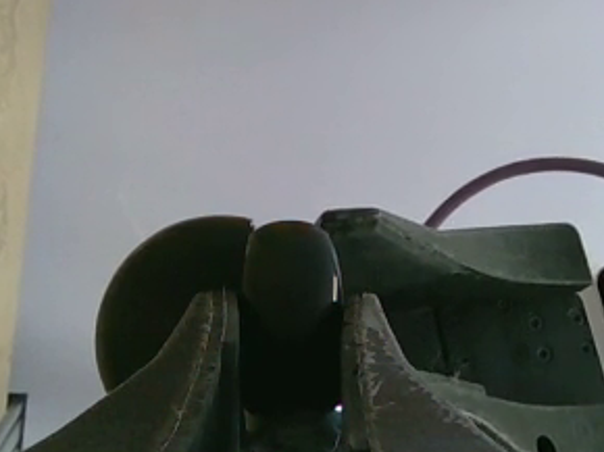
Camera-to-spot at (421, 128) range?
Answer:
The camera is 0.825 m from the spot at (421, 128).
The spot at (244, 205) is how far from the spot at (230, 153)?
Answer:
0.054 m
Depth to the spot at (588, 223), please.
Answer:
About 0.869 m from the camera.
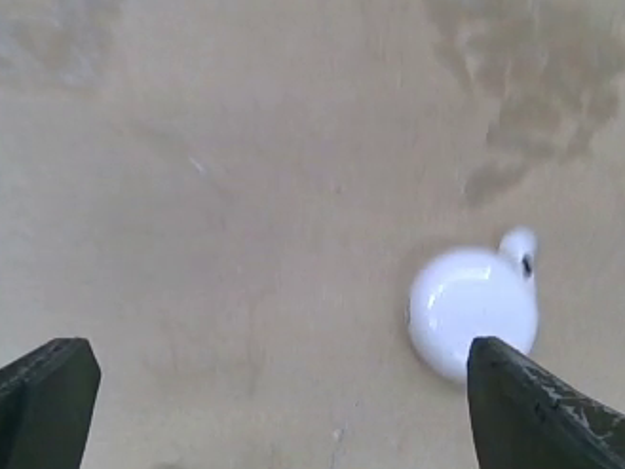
Camera-to-spot at (261, 78) range?
Answer:
The camera is 0.289 m from the spot at (261, 78).
The spot at (236, 416) is how far from the spot at (544, 297)?
Answer:
0.130 m
Depth to the spot at (449, 2), please.
Answer:
About 0.318 m from the camera.
